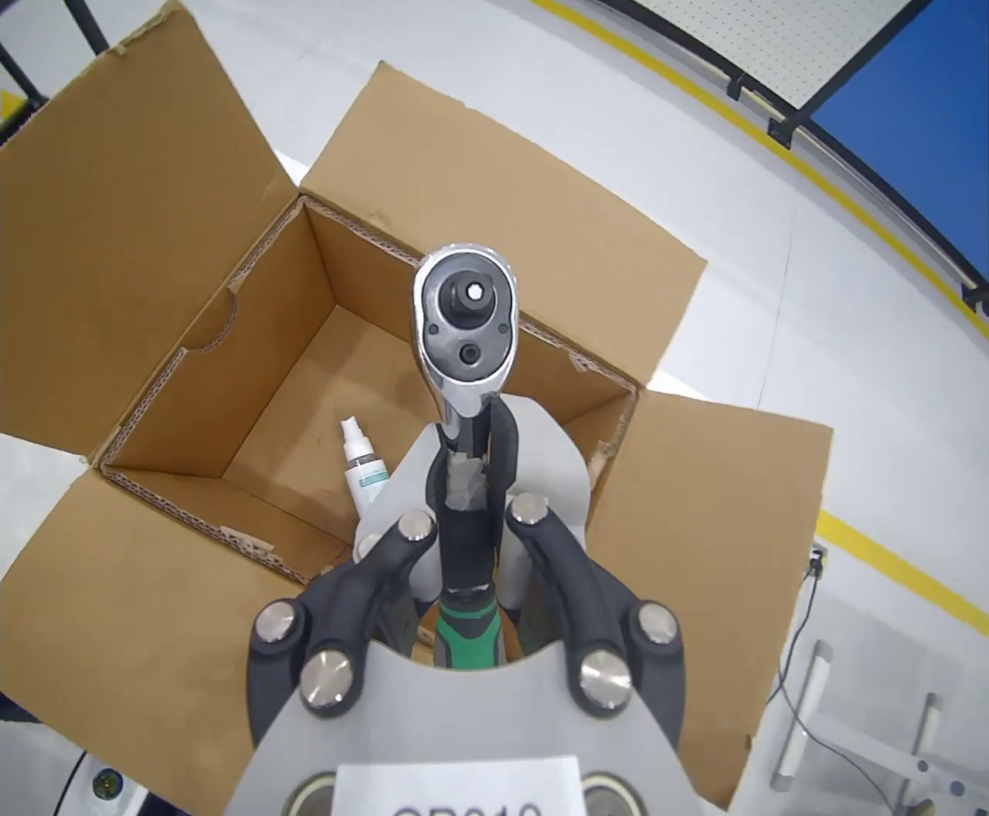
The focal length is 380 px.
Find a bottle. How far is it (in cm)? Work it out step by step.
Pixel: (362, 464)
Opposite edges: (345, 470), (382, 460)
Size in the image = sqrt((382 - 345)**2 + (470 - 460)**2) = 38 px
Real size ~ 3.4 cm
Depth = focal length * real size / size in the image = 380 * 3.4 / 38 = 34.0 cm
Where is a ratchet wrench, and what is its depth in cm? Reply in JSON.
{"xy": [467, 326], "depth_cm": 10.4}
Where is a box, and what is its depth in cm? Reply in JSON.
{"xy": [494, 194], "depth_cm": 28.7}
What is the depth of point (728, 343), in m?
1.357
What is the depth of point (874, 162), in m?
1.580
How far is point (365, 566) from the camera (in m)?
0.076
